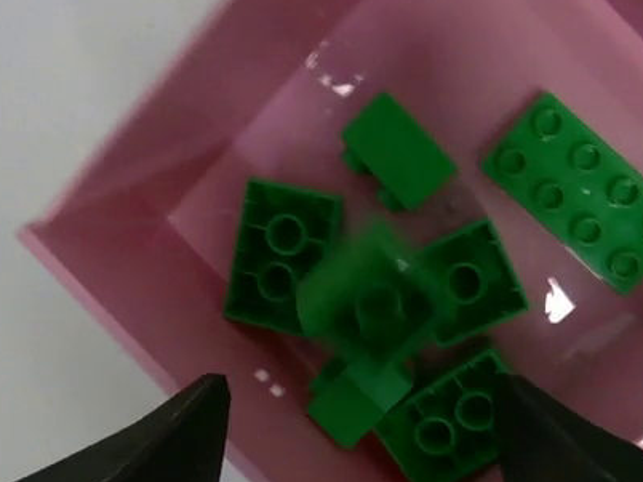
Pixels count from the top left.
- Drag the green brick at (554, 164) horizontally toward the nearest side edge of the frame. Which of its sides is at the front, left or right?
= right
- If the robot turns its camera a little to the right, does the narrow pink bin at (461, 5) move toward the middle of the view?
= yes
